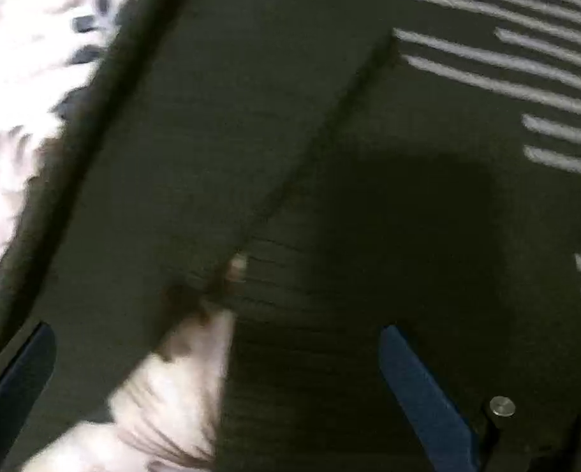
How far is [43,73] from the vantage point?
0.708ft

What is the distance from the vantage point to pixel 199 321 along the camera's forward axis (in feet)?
0.594

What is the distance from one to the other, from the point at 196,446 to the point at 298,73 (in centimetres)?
20.0

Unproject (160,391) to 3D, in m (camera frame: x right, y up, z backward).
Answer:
(-0.063, -0.081, -0.179)

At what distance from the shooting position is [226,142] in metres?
0.189

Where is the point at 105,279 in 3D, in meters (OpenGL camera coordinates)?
(-0.093, -0.023, -0.182)

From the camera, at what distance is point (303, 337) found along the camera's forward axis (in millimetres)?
169

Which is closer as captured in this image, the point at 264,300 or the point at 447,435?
the point at 447,435

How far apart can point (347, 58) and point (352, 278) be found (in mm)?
115

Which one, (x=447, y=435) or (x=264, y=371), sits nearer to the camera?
(x=447, y=435)

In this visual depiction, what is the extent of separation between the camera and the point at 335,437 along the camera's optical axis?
157 mm

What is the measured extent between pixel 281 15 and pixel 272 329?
0.169 m

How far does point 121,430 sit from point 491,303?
0.196 metres

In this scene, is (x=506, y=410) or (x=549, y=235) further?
(x=549, y=235)

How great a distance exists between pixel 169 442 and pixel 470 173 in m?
0.203

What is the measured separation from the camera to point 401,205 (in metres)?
0.180

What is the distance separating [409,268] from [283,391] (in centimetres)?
7.8

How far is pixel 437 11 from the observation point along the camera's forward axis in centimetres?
20.0

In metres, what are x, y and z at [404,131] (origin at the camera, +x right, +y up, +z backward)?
(0.059, 0.051, -0.187)

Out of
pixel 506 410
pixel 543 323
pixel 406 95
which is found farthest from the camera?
pixel 406 95

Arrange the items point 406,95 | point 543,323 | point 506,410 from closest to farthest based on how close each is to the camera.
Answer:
point 506,410
point 543,323
point 406,95

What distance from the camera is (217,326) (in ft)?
0.591

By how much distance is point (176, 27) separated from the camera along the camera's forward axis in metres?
0.199
